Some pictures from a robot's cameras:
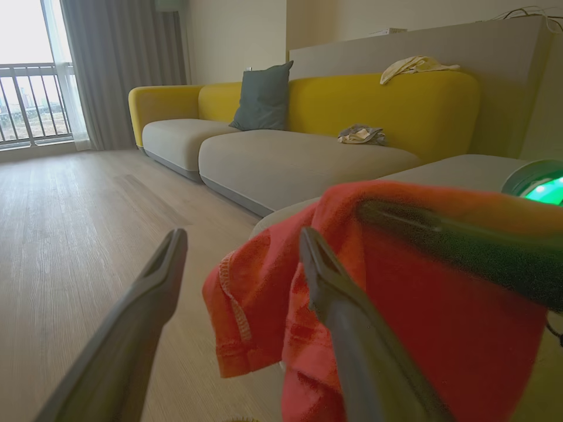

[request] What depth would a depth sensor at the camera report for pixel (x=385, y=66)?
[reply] 157 centimeters
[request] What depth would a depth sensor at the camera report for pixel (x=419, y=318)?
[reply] 14 centimeters
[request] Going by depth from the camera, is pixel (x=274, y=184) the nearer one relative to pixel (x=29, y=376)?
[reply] No
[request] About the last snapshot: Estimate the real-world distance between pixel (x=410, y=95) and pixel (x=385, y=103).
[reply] 11 centimeters
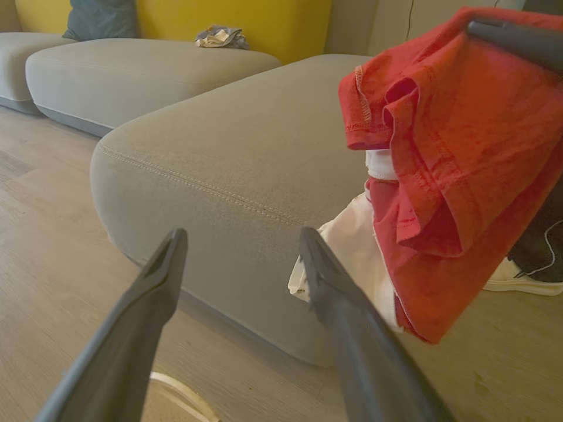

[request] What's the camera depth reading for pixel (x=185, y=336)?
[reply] 56 centimeters
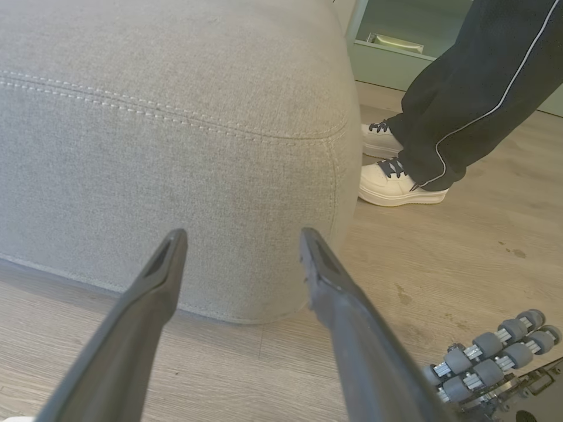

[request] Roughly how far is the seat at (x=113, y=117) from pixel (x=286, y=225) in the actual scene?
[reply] 15 centimeters
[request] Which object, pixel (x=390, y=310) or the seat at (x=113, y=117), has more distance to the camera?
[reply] Pixel (x=390, y=310)
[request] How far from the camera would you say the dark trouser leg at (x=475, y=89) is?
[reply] 57 centimeters
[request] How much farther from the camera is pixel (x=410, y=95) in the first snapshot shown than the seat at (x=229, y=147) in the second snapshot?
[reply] 84 centimeters
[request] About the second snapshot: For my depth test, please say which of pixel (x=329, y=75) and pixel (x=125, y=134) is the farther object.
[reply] Pixel (x=329, y=75)
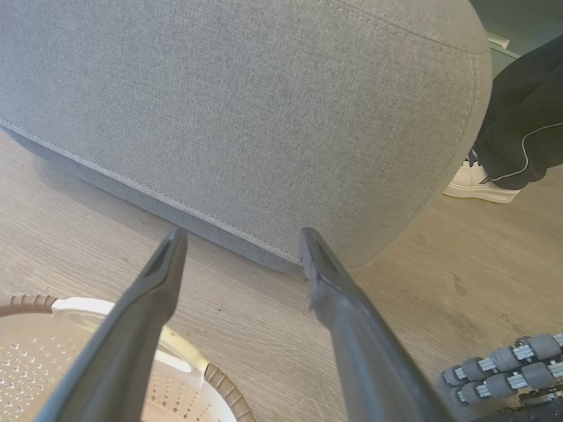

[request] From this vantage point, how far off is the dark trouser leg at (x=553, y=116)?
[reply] 56 centimeters
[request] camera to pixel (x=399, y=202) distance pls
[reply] 24 centimeters
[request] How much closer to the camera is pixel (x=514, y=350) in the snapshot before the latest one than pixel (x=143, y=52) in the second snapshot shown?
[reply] 73 centimeters
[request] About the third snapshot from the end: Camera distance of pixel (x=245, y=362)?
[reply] 53 centimeters
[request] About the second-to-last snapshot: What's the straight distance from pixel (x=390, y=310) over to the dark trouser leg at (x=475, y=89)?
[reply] 45 centimeters
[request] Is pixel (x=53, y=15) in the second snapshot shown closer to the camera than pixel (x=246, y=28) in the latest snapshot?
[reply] No
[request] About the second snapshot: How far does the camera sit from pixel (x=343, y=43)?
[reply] 129 centimeters
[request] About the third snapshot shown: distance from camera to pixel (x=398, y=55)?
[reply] 136 centimeters
